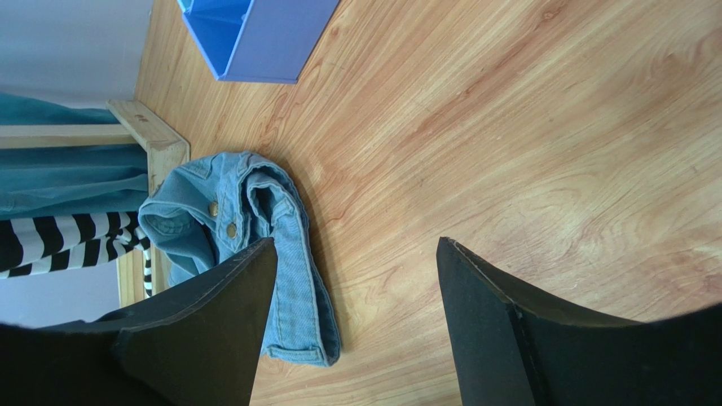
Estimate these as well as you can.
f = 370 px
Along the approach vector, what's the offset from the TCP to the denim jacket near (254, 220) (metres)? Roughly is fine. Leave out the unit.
0.15
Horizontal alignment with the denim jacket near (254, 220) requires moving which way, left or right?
left
